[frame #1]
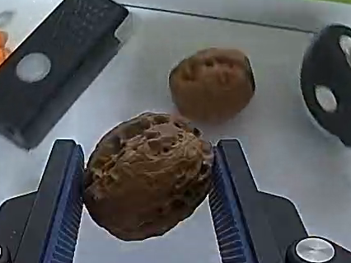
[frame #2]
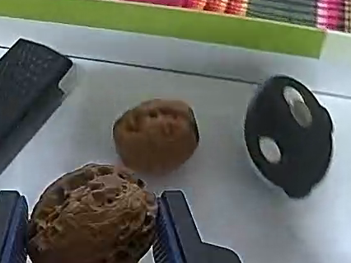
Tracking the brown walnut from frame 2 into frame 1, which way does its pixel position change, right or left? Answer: right
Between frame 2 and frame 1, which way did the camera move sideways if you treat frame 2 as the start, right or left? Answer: left
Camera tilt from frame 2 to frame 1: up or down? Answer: down
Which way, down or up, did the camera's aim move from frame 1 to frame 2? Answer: up
